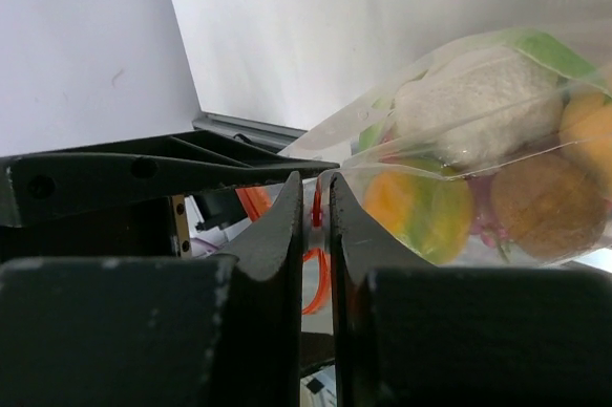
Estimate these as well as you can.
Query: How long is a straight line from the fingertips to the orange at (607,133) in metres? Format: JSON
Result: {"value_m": 0.171}
